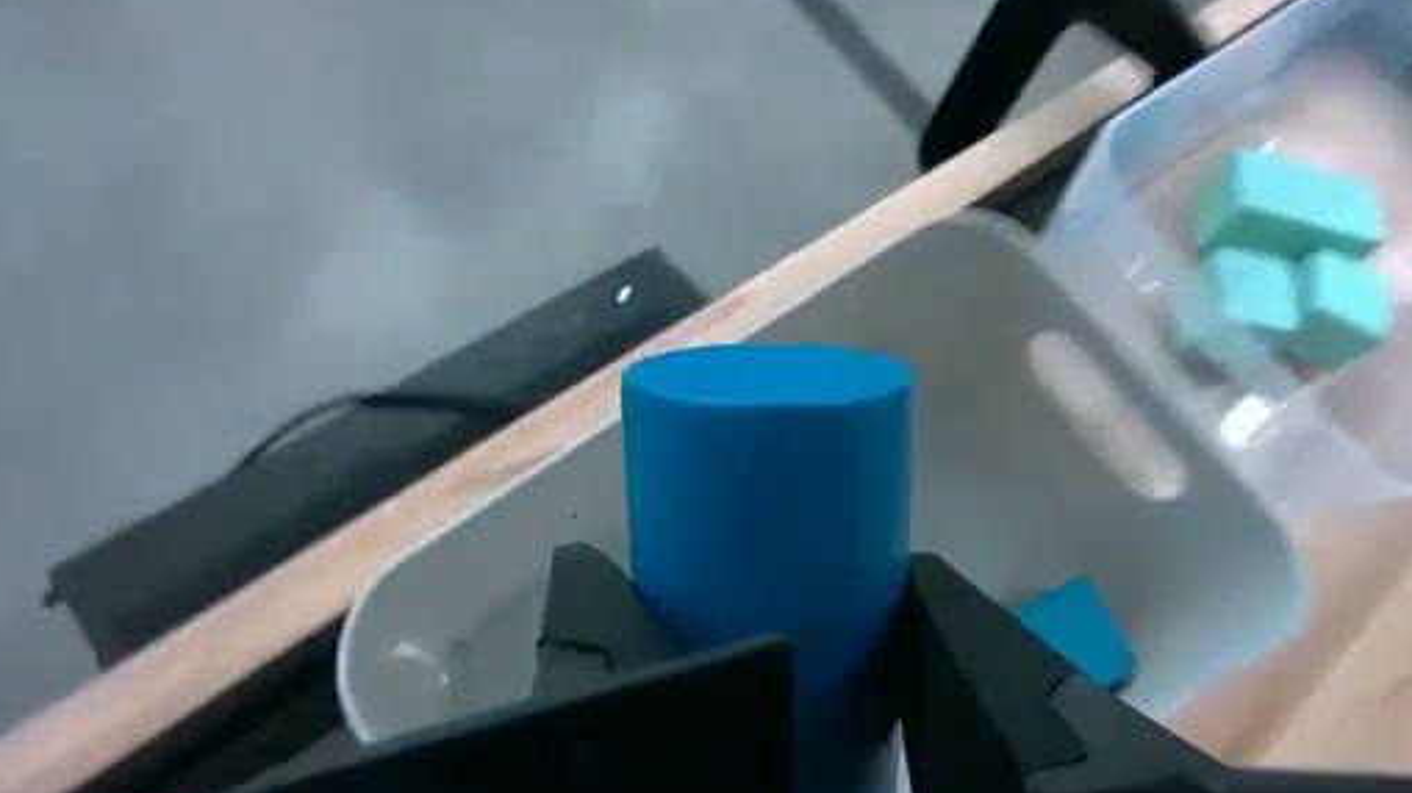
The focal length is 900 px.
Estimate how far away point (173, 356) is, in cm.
106.9
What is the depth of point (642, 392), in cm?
8.3
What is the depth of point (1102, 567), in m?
0.273
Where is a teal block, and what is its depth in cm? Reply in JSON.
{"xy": [1277, 206], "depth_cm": 33.1}
